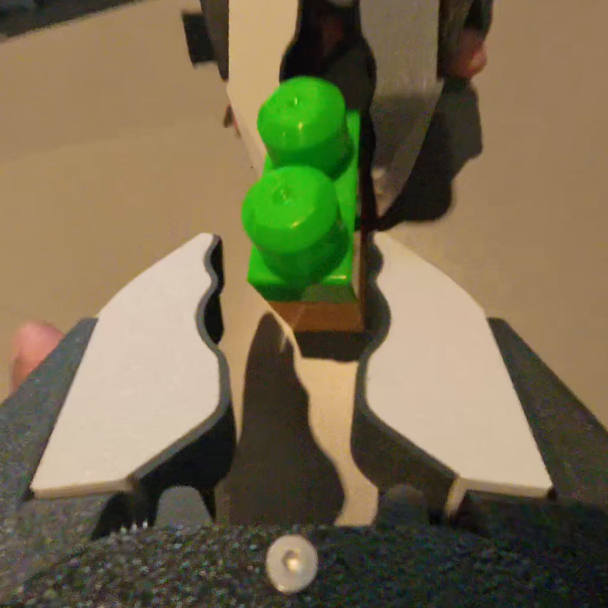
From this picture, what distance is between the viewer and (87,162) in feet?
0.771

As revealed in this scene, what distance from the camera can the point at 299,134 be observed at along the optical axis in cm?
11.7

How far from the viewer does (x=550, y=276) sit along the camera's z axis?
0.168 meters

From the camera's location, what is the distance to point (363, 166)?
0.180 metres

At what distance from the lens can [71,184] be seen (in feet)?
0.762

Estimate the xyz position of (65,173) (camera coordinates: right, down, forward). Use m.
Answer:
(-0.136, -0.076, 0.236)

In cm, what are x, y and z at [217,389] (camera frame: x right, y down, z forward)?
(-1.5, 1.4, 7.6)

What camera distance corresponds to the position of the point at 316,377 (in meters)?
0.174

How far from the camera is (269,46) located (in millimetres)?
150

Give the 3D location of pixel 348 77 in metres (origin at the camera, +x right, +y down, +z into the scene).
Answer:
(0.023, -0.121, 0.217)

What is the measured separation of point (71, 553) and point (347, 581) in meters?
0.034

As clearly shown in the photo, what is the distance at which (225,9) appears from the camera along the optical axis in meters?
0.147

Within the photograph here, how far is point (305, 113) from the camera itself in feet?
0.384
